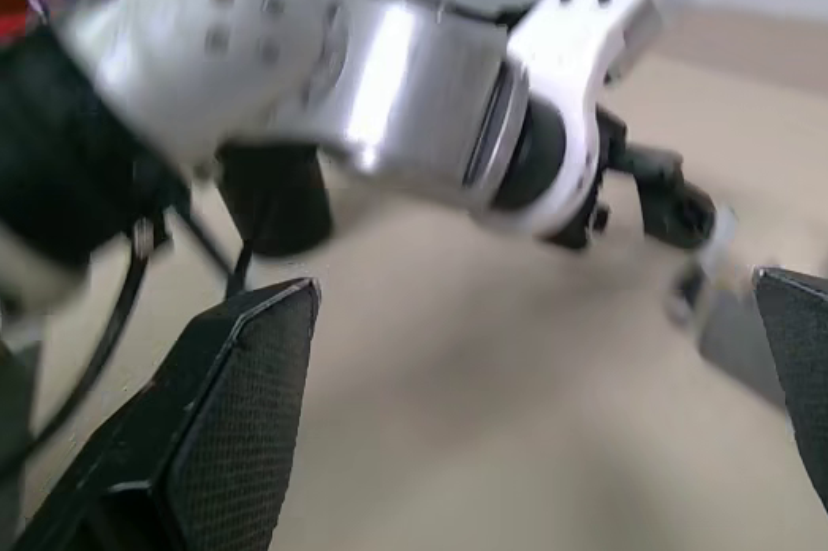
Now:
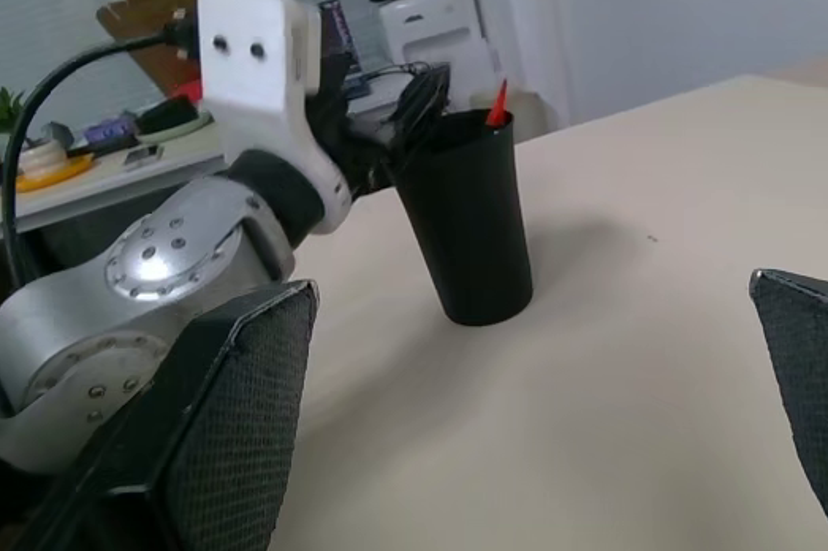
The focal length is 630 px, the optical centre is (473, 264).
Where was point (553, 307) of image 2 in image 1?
[350, 245]
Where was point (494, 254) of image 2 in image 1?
[287, 193]
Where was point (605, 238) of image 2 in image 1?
hidden
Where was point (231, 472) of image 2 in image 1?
on the gripper
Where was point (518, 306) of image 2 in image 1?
[316, 244]
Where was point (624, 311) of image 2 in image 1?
[414, 245]
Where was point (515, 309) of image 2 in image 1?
[313, 247]
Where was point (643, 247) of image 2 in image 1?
hidden
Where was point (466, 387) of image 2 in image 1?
hidden
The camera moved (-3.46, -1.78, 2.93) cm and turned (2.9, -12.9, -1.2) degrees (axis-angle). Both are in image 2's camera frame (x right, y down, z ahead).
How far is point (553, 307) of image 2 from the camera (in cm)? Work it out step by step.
In image 1: (350, 245)
Lens distortion: small
Corrected for the turn = (350, 245) rotated by (-2.9, 12.9, 1.2) degrees = (493, 276)
Shift in x = 493 - 553 = -60 px
Pixels from centre = 493 - 473 = 20 px
Depth = (focal length * move right - pixels from centre * move ahead) / shift = (630 * (-3.46) - 20 * 2.93) / (-60) = (-2179.8 - 58.6) / (-60) = -2238.4 / (-60) = 37.3 cm
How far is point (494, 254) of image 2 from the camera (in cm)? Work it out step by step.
In image 1: (287, 193)
Lens distortion: small
Corrected for the turn = (287, 193) rotated by (-2.9, 12.9, 1.2) degrees = (436, 225)
Shift in x = 436 - 494 = -58 px
Pixels from centre = 436 - 473 = -37 px
Depth = (focal length * move right - pixels from centre * move ahead) / shift = (630 * (-3.46) - (-37) * 2.93) / (-58) = (-2179.8 - (-108.41)) / (-58) = -2071.39 / (-58) = 35.7 cm
